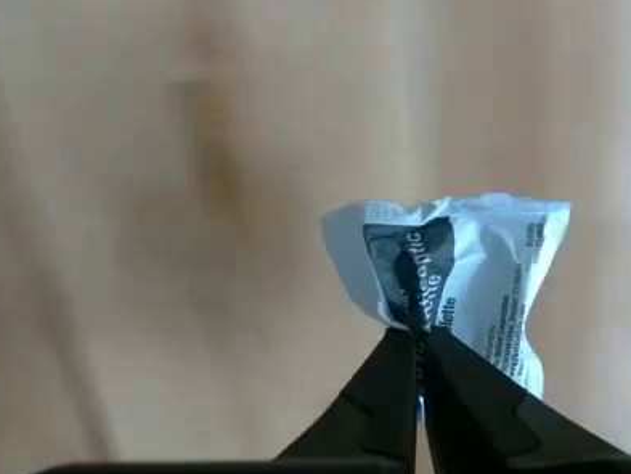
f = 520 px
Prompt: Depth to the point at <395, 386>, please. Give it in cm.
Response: 7.5

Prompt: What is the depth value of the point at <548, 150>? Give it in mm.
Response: 138

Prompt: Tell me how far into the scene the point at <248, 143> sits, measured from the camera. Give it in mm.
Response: 123

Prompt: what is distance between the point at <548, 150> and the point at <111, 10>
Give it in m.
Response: 0.111

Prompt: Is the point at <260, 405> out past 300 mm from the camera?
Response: No.

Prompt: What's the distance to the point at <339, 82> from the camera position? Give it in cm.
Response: 12.4

